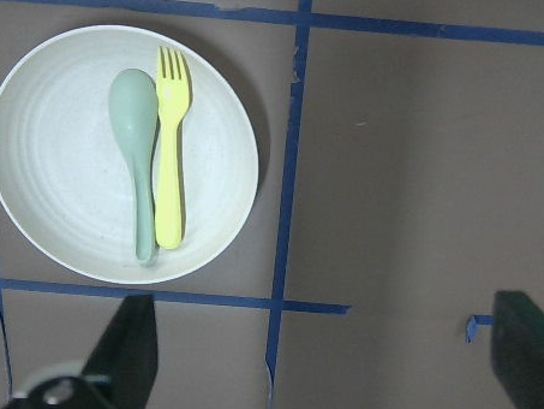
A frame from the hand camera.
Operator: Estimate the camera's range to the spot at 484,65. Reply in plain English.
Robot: In this image, the depth of the spot at 484,65 is roughly 16.0 in.
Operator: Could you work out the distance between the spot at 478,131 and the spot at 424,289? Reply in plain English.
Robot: A straight line from the spot at 478,131 to the spot at 424,289 would be 5.5 in long.
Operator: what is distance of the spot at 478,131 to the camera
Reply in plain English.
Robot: The scene depth at the spot at 478,131 is 16.7 in.
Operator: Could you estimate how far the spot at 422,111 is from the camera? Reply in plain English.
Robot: Along the camera's viewing axis, the spot at 422,111 is 16.5 in out.
